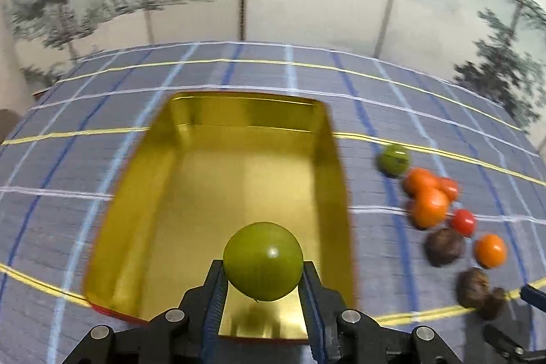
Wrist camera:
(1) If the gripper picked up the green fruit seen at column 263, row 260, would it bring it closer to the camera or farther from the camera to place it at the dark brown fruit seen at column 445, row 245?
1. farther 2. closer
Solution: 1.
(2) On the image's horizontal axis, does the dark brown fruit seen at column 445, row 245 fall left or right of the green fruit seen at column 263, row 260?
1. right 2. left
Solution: 1.
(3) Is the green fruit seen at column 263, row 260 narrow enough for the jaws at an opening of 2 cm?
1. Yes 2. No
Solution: 2.
